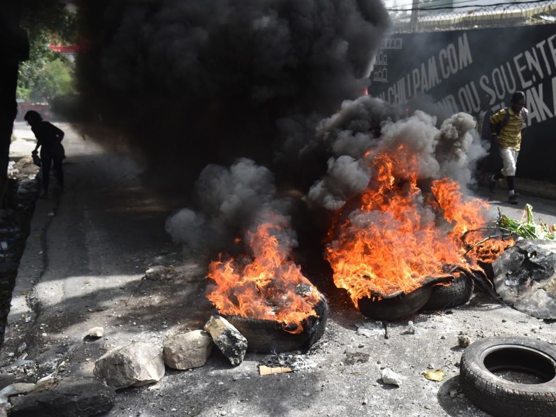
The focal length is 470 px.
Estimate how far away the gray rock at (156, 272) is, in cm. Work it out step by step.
Opposite edges: (144, 272), (168, 272)
Physical span ≈ 32.2 cm
Span in the image = 168 − 144 = 24 px
Distance = focal length × physical span ÷ span in the image = 470 × 32.2 ÷ 24 = 630.6 cm
